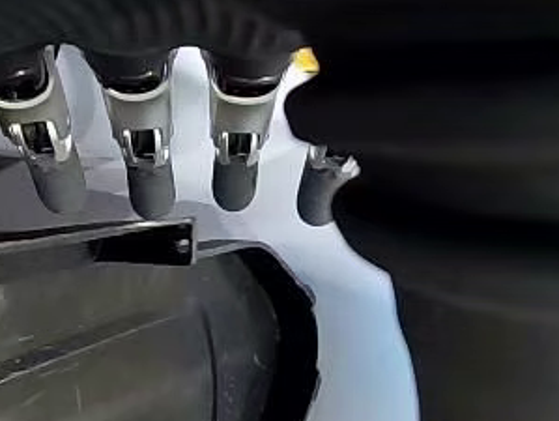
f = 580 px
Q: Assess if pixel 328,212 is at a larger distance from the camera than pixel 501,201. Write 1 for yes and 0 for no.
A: 1
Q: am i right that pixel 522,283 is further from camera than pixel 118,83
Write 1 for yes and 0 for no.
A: 0
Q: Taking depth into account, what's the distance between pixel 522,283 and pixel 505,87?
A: Around 0.017 meters.
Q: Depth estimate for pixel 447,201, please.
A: Somewhere near 0.062 meters.
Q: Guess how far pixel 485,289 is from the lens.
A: The depth is 0.060 meters.
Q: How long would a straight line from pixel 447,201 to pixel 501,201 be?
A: It's about 0.005 meters.
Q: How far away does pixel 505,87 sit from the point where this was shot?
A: I'd estimate 0.054 meters.
